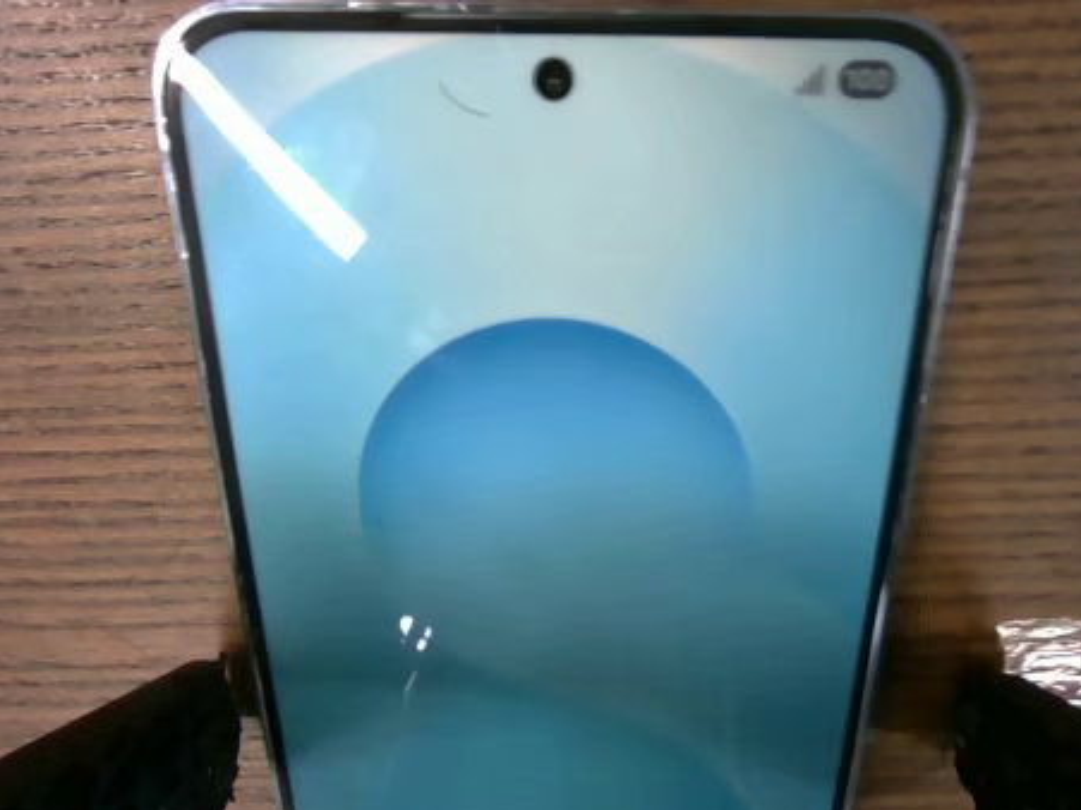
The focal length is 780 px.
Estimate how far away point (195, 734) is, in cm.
8.7
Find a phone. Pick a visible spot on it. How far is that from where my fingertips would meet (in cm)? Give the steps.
Where the fingertips would meet: pixel (604, 708), depth ≈ 9.5 cm
Phone: pixel (566, 231), depth ≈ 7.2 cm
Ahead = object depth - fingertip depth = 7.2 - 9.5 = -2.3 cm
Right of the fingertips ≈ -0.3 cm
Down from the fingertips ≈ -5.2 cm
Total distance = √(ahead² + right² + down²) = √((-2.3)² + (-0.3)² + (-5.2)²) = 5.7 cm
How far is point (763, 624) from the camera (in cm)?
8.4
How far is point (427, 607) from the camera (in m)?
0.08
